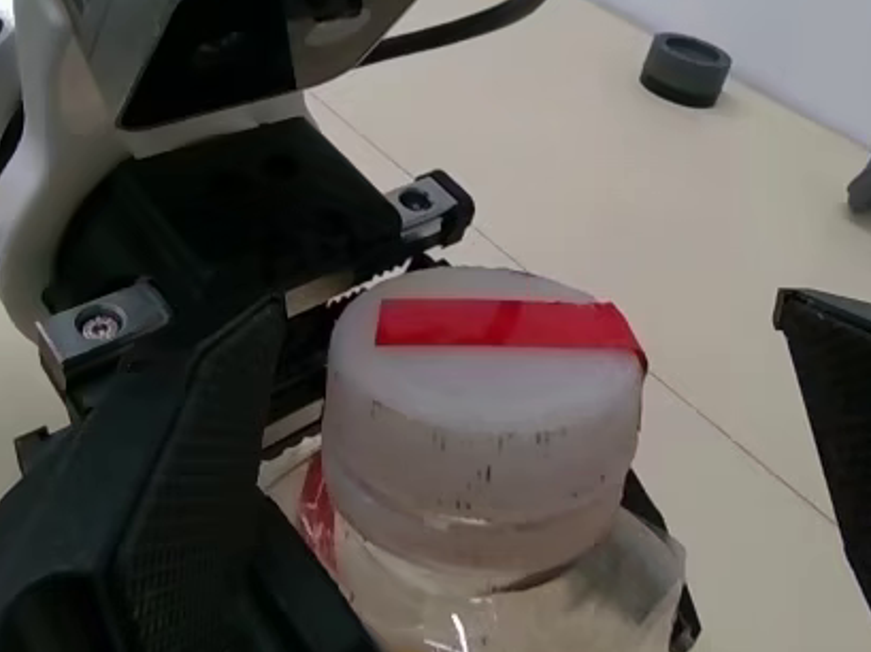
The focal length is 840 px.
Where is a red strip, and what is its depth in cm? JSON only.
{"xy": [510, 329], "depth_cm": 10.8}
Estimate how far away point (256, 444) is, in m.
0.089
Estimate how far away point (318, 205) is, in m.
0.139
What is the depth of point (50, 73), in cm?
12.0
